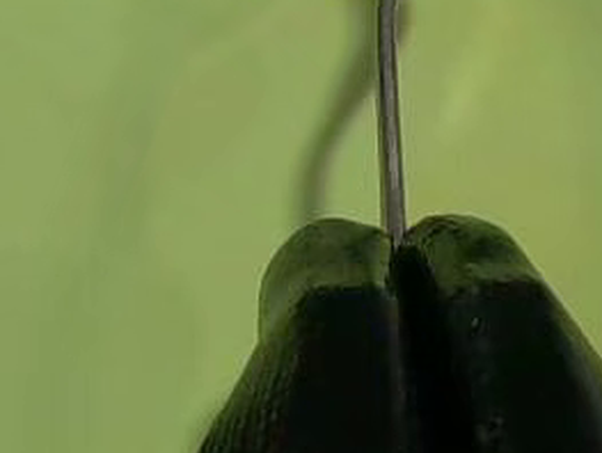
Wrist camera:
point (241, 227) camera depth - 134 millimetres
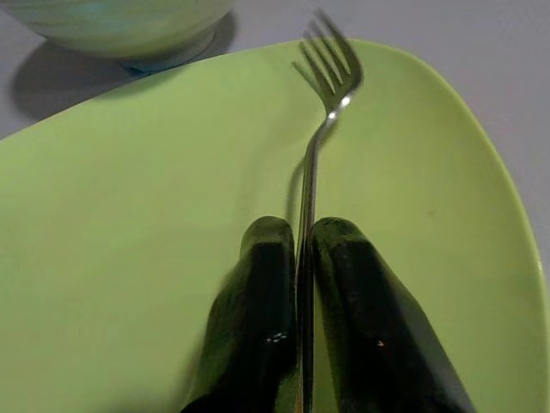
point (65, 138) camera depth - 144 millimetres
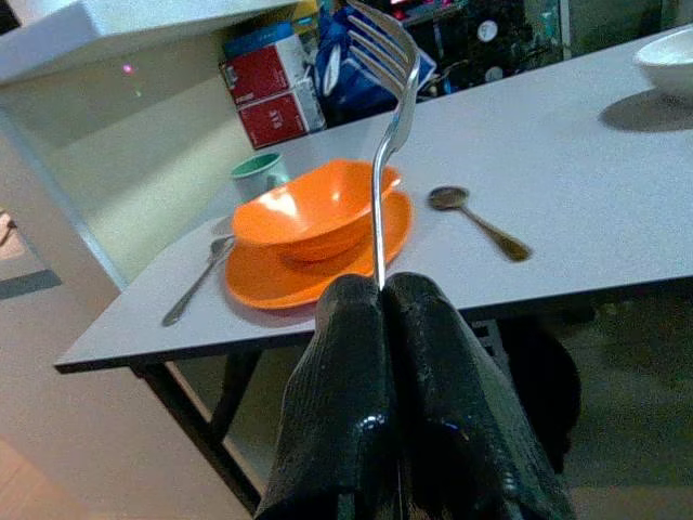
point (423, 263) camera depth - 403 millimetres
